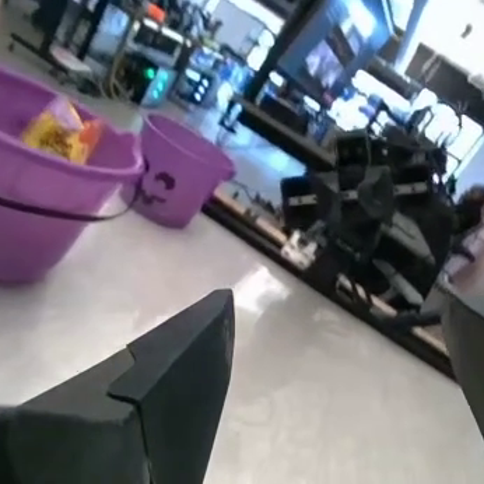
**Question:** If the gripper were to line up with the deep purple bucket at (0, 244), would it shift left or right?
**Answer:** left

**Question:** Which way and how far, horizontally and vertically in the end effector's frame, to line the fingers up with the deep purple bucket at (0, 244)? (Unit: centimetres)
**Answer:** 23.2 centimeters to the left / 6.5 centimeters down

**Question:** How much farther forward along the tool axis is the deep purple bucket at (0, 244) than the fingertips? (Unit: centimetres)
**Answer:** 21.8 centimeters

